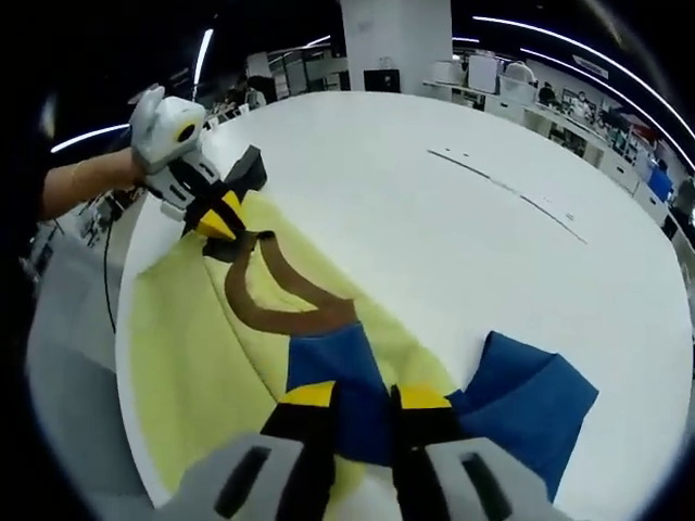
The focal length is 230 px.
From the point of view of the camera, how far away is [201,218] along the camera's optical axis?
0.192m

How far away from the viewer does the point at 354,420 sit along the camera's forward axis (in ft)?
0.354

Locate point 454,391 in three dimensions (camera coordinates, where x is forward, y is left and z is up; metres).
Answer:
(0.115, -0.056, -0.067)

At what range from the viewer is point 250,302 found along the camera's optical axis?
0.173 meters

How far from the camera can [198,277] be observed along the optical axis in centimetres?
20.0

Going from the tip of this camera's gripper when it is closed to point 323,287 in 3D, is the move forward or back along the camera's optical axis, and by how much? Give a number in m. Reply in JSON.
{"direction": "forward", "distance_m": 0.049}

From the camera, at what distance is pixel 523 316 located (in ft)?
0.489

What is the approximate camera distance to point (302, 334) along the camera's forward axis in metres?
0.152

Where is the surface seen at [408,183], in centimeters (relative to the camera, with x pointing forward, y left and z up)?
(27.1, -6.2, 12.0)

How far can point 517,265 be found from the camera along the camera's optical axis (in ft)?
0.589

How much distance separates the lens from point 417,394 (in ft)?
0.312

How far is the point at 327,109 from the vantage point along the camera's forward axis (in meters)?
0.674

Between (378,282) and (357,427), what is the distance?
0.110 m

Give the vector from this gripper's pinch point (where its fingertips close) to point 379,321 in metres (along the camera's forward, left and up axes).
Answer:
(0.024, -0.002, 0.026)

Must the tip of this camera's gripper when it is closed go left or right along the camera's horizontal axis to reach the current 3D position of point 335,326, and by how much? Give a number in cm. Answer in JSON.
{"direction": "left", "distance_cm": 2.8}

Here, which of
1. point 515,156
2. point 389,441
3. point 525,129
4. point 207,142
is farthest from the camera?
point 207,142

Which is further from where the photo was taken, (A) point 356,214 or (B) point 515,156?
(B) point 515,156

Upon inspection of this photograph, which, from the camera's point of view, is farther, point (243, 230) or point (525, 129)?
point (525, 129)

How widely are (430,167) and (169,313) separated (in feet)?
1.253

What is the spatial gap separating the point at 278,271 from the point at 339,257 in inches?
2.18

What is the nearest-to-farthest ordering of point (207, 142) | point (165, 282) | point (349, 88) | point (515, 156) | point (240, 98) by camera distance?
1. point (165, 282)
2. point (515, 156)
3. point (207, 142)
4. point (349, 88)
5. point (240, 98)

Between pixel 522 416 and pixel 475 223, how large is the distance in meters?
0.190

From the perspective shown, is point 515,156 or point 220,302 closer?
point 220,302

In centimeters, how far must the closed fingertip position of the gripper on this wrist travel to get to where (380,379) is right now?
0.6

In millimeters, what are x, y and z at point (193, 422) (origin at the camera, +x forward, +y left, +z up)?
(112, 126, -110)

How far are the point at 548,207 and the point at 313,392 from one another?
0.357 m

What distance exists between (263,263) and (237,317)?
0.058 metres
